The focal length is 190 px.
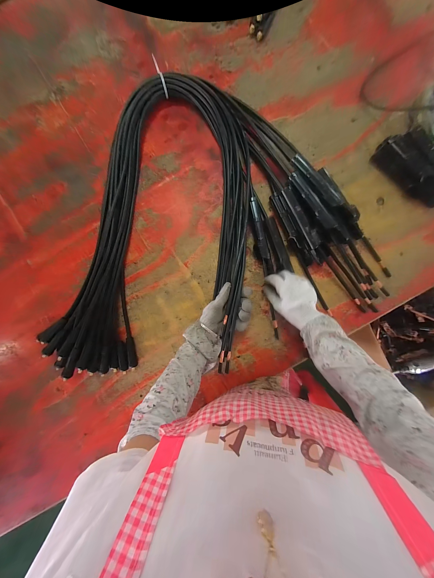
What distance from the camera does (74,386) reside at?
48.8 centimetres

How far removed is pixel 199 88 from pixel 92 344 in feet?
2.174

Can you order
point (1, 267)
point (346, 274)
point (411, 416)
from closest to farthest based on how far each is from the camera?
point (411, 416), point (346, 274), point (1, 267)

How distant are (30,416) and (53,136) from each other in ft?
2.332

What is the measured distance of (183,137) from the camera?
1.630ft

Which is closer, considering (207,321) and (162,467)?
(162,467)

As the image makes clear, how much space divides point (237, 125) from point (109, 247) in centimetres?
42.6

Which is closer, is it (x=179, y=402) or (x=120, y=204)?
(x=179, y=402)

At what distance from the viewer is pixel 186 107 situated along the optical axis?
485 millimetres

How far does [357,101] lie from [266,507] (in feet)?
2.583

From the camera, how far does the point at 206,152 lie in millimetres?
492

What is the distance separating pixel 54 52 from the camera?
496 millimetres

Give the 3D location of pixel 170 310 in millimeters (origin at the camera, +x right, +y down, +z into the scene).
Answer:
(-116, 55, 484)

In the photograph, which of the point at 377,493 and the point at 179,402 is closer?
the point at 377,493

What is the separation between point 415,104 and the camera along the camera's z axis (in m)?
0.447

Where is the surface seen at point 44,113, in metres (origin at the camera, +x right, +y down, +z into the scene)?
(-0.441, -0.450, 0.490)

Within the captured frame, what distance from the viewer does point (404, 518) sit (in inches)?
5.96

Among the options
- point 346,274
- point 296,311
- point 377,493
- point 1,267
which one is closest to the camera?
point 377,493

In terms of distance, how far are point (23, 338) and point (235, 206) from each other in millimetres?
628

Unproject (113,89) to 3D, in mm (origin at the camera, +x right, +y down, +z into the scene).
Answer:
(-268, -519, 499)

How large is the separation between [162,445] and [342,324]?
468mm

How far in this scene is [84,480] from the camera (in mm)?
216

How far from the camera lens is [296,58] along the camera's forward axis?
1.601ft
